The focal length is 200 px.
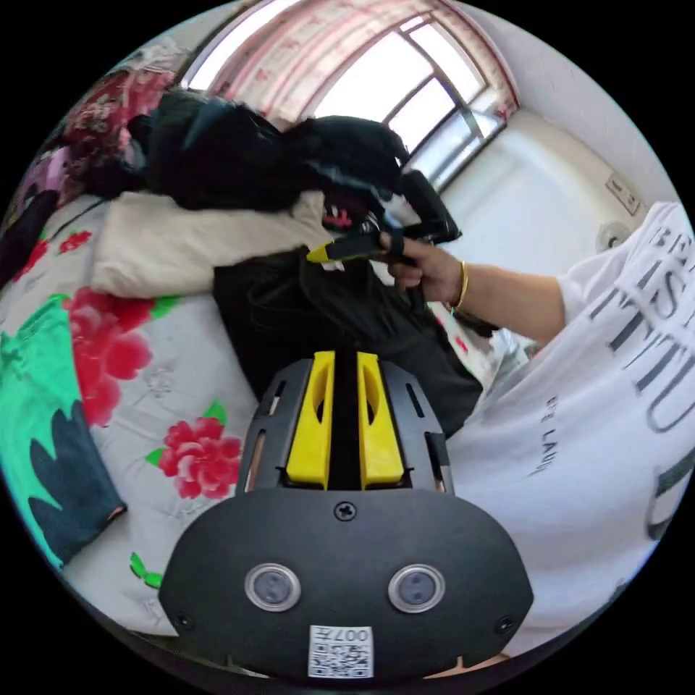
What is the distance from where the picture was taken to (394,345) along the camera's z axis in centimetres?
41.2

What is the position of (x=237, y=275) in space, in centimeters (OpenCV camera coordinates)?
(-14.7, -10.2, 23.3)

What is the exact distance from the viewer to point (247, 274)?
237 mm

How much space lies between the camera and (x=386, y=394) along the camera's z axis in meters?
0.094

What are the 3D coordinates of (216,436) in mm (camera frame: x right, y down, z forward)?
(-132, 82, 167)

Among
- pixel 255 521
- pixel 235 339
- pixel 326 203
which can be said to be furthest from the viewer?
pixel 326 203

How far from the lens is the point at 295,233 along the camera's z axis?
417mm

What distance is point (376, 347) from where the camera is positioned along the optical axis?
0.375 metres

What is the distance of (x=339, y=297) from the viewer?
394 mm

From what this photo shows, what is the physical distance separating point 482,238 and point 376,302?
7.096 feet

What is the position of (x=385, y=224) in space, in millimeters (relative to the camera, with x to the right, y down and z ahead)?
(150, -536, 746)

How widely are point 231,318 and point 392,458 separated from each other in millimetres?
241

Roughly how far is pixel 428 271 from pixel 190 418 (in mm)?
324

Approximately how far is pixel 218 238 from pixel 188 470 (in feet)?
1.136

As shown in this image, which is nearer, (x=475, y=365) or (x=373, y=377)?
(x=373, y=377)

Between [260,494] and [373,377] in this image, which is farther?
[373,377]

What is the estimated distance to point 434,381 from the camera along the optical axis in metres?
0.412

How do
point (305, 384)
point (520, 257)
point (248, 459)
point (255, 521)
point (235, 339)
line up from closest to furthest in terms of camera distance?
point (255, 521), point (248, 459), point (305, 384), point (235, 339), point (520, 257)

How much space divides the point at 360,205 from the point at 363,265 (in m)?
0.368

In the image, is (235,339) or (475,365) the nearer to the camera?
(235,339)

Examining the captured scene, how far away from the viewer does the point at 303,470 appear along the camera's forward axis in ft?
0.198

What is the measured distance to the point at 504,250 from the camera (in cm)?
158.5

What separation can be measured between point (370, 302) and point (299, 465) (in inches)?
16.53
